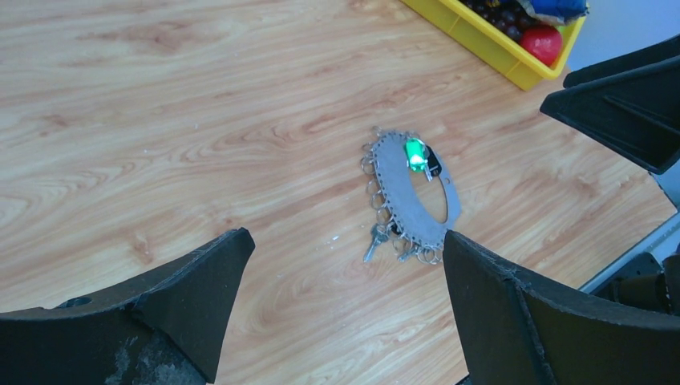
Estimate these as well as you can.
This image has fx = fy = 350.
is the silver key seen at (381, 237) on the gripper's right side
Yes
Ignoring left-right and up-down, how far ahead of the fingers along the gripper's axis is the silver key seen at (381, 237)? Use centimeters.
15.1 centimeters
